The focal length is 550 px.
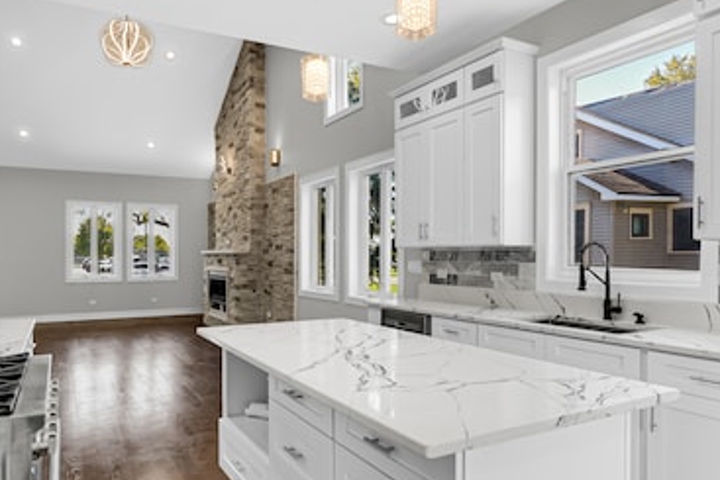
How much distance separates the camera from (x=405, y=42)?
14.4 feet

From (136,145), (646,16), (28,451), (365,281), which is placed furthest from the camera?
(136,145)

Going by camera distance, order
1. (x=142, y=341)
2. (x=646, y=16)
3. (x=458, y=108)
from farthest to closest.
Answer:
(x=142, y=341), (x=458, y=108), (x=646, y=16)

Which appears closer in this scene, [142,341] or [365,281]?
[365,281]

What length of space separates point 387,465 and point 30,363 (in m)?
1.27

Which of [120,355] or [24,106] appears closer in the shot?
[120,355]

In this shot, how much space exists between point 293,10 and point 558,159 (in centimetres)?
202

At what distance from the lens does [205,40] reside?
776cm

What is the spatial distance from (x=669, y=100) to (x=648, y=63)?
0.91 ft

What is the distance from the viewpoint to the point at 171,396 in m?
4.76

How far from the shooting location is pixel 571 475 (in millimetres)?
1332

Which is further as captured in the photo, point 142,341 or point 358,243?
point 142,341

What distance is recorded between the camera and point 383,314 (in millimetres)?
4305

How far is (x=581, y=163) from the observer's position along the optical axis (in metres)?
3.69

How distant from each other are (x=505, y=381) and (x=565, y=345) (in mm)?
1315

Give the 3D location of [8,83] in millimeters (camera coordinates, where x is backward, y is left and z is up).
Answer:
(-7951, 5047, 2221)

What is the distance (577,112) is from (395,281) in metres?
2.40

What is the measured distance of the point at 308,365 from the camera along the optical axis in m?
1.80

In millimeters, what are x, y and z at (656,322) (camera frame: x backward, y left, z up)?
(-3062, -1599, -460)

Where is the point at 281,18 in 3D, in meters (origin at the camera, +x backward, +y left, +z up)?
(-4.00, 0.56, 1.52)

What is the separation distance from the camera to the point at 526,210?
12.6ft

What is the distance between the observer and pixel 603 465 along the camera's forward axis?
4.55 ft

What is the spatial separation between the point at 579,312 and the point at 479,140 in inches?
51.7
